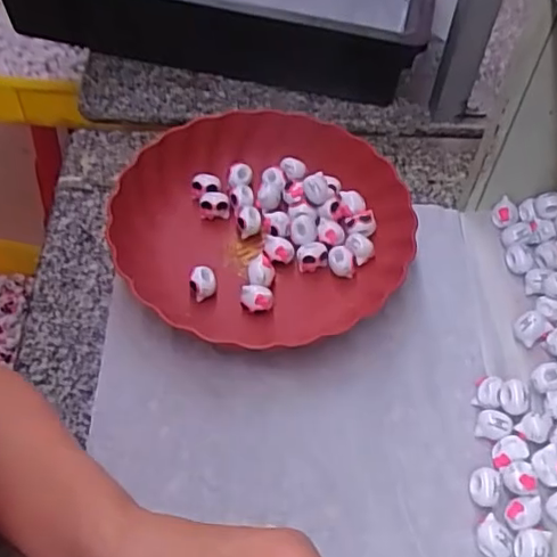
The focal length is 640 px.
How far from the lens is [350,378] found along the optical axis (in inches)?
19.10

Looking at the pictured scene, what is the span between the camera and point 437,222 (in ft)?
1.906

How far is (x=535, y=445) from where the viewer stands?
0.438m

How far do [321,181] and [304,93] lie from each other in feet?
0.485

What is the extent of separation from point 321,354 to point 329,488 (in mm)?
105

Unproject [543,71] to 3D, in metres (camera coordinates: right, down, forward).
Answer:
(0.188, -0.146, 0.451)

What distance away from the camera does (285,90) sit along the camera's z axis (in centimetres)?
67.4

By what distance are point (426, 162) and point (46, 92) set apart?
0.571m

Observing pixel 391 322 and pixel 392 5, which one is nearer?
pixel 391 322

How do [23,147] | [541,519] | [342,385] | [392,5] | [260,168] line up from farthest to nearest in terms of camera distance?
[23,147] > [392,5] > [260,168] > [342,385] > [541,519]

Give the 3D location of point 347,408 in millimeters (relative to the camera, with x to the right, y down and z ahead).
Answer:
(51, 96, 467)

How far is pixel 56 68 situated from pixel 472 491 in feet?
3.029

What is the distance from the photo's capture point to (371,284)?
53.1 centimetres

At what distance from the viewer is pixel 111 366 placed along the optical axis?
0.495 m

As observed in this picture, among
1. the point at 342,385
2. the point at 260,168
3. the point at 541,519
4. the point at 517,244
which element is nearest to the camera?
the point at 541,519

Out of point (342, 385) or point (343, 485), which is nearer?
point (343, 485)

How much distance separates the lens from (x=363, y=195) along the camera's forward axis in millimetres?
574

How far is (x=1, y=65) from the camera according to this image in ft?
3.437

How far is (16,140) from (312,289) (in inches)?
52.11

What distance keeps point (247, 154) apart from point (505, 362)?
0.289 meters

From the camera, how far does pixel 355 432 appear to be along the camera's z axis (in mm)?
455

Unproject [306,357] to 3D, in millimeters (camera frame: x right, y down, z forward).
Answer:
(22, 61, 497)

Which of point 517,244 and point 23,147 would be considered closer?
point 517,244
